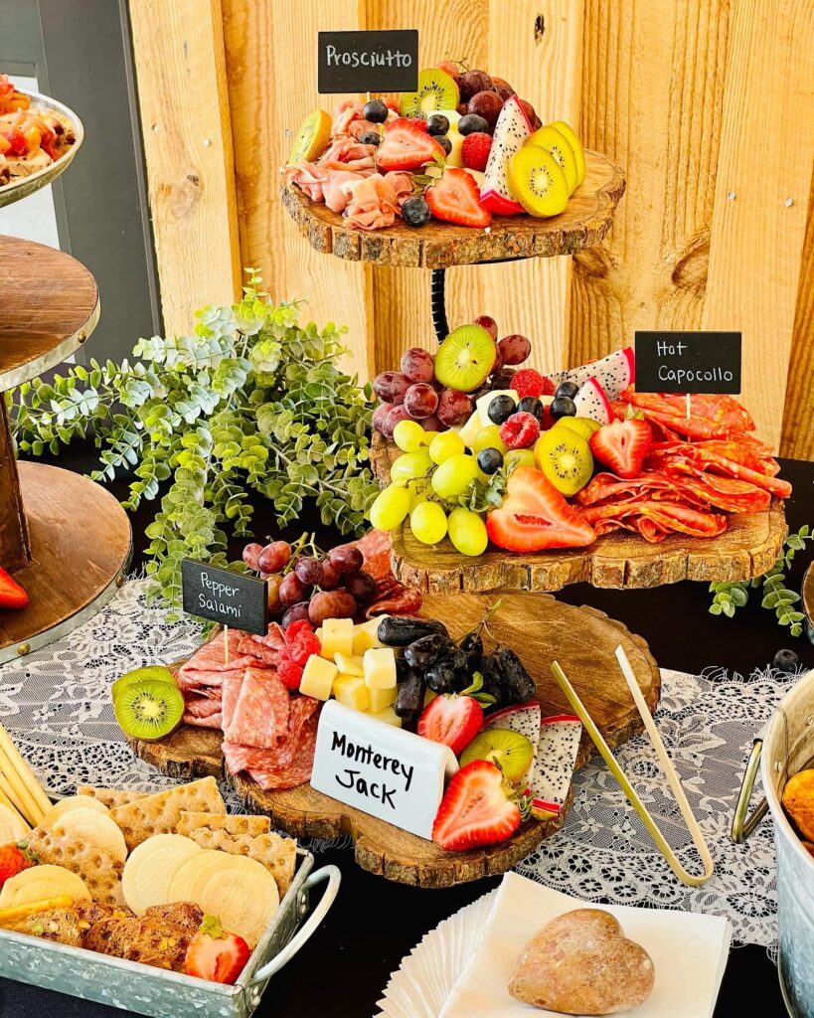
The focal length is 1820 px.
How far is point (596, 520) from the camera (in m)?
1.149
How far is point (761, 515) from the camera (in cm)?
116.4
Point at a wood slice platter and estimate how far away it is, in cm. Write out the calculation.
Position in the image: (540, 650)
Endpoints: (250, 809), (649, 654)
Size in the image = √((649 - 250)² + (809 - 654)²) = 428 px
Real size ≈ 29.4 cm
Distance = focal length × real size / size in the image = 1820 × 29.4 / 428 = 125.0 cm
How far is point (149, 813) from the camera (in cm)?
112.3
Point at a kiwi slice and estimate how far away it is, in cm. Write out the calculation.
Position in the image: (501, 752)
Endpoints: (468, 746), (530, 758)
Size in the image = √((530 - 468)² + (758 - 746)²) = 63 px
Real size ≈ 4.1 cm
Distance = focal length × real size / size in the image = 1820 × 4.1 / 63 = 118.4 cm
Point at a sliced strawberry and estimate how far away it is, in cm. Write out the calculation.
Position in the image: (537, 516)
Endpoints: (493, 509), (595, 537)
Size in the image = √((595 - 493)² + (537 - 509)²) = 106 px
Real size ≈ 6.6 cm
Distance = focal length × real size / size in the image = 1820 × 6.6 / 106 = 113.3 cm
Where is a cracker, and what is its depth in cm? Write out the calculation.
Position in the image: (166, 810)
Endpoints: (120, 827), (218, 791)
Size in the image = √((218 - 120)² + (827 - 791)²) = 104 px
Real size ≈ 6.4 cm
Distance = focal length × real size / size in the image = 1820 × 6.4 / 104 = 112.0 cm
